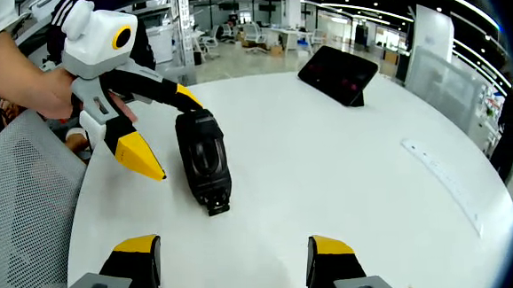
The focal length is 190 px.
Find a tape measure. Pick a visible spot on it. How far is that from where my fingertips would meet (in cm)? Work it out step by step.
Where the fingertips would meet: pixel (239, 230), depth ≈ 12.5 cm
Tape measure: pixel (203, 159), depth ≈ 17.8 cm
Ahead = object depth − fingertip depth = 17.8 − 12.5 = 5.3 cm
Right of the fingertips ≈ -3.3 cm
Down from the fingertips ≈ -4.7 cm
Total distance = √(ahead² + right² + down²) = √(5.3² + (-3.3)² + (-4.7)²) = 7.8 cm
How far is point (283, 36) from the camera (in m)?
4.017
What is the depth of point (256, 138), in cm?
29.9
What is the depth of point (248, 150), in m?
0.278
